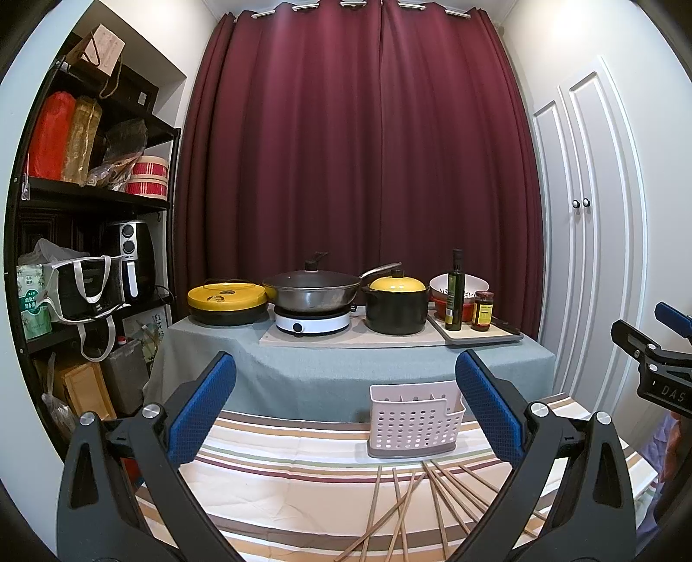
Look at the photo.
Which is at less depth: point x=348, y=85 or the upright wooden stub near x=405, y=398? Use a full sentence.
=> I can't see the upright wooden stub here.
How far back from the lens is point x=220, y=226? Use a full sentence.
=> The distance from the camera to point x=220, y=226 is 114.8 centimetres.
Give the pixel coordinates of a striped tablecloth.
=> x=277, y=471
